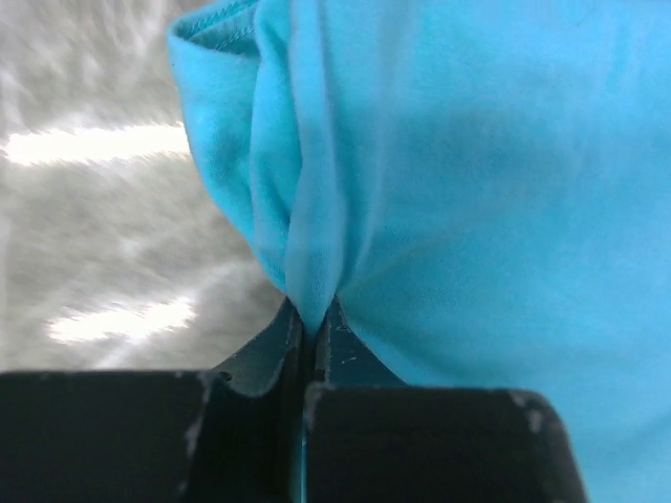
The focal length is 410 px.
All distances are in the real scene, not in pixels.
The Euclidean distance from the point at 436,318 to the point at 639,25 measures 0.12 m.
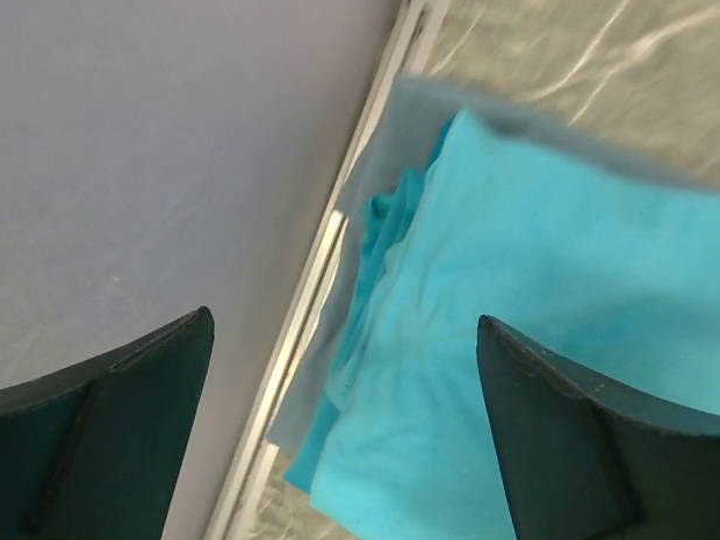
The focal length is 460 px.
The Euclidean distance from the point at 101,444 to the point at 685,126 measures 0.34 m.
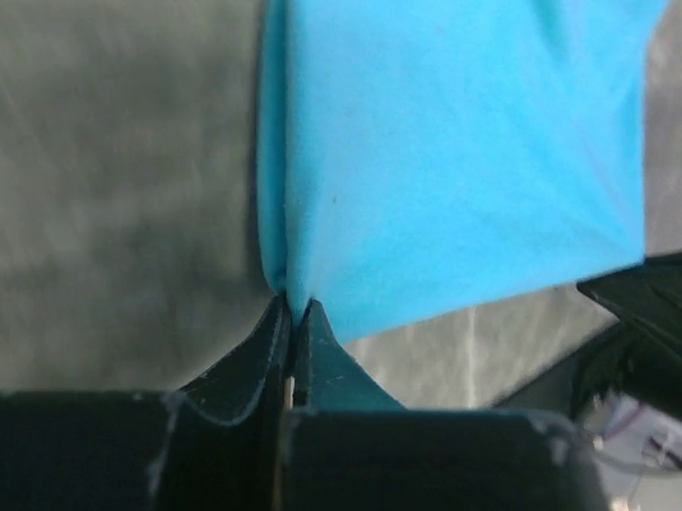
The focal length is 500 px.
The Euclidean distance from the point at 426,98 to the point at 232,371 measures 0.11 m.
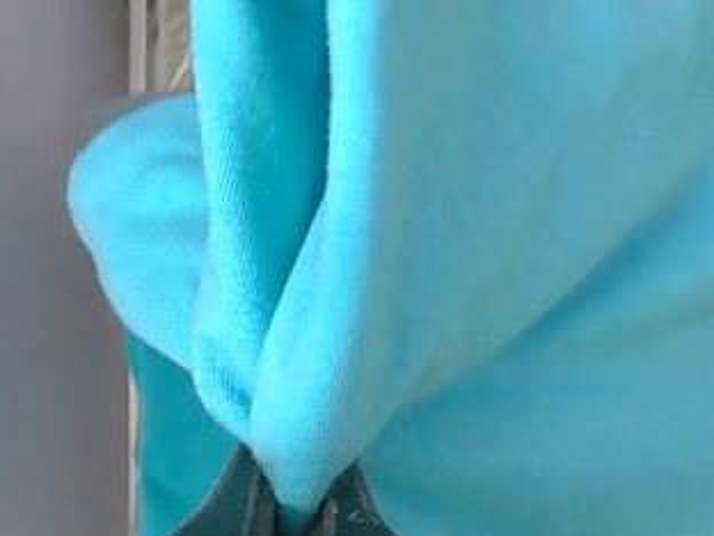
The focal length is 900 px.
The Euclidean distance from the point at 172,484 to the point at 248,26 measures 0.26 m.
